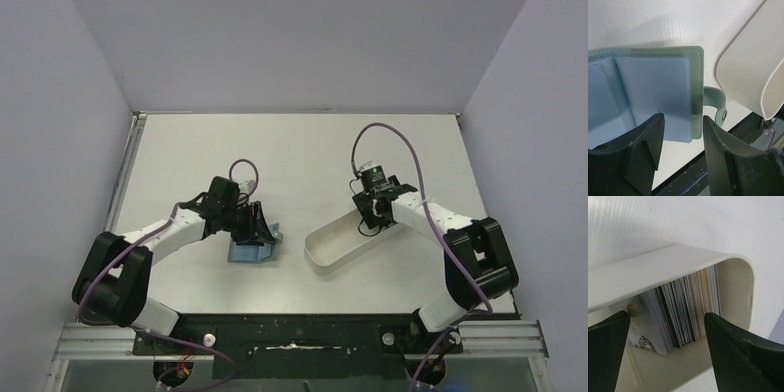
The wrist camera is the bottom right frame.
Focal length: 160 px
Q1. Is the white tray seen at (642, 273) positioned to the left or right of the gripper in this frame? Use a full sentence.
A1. With respect to the fingers, the white tray seen at (642, 273) is located on the left.

